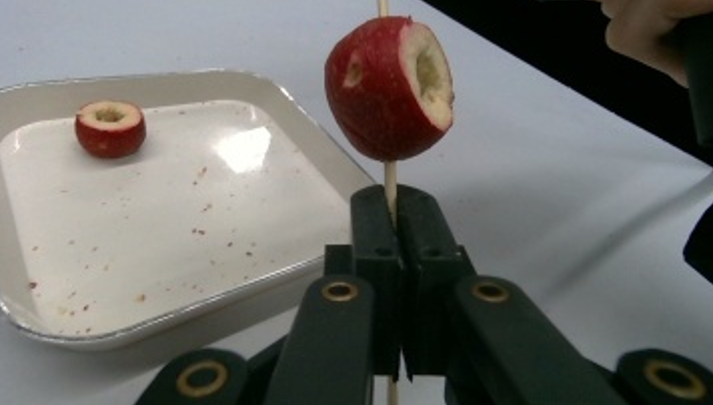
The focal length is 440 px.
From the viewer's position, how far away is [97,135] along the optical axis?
0.188m

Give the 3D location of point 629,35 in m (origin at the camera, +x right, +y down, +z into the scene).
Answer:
(0.086, -0.053, 0.138)

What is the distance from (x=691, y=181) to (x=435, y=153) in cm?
22.5

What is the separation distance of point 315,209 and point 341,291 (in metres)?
0.141

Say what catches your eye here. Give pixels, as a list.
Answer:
- thin wooden skewer (387, 185)

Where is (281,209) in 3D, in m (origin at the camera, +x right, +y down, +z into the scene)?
(-0.036, 0.003, 0.206)

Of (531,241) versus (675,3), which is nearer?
(675,3)

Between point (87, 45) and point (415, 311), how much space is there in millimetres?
299

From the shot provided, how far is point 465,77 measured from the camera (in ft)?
1.309

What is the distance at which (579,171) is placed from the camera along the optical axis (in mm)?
318

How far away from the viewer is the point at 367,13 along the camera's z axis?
46.9cm

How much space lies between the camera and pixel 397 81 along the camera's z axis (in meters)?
0.082

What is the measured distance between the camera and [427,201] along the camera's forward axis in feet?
0.321

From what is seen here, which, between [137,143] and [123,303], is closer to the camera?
[123,303]

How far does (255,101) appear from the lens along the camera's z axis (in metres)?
0.267

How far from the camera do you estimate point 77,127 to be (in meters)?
0.190

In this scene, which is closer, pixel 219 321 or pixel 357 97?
pixel 357 97

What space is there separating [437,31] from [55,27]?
1.184 feet
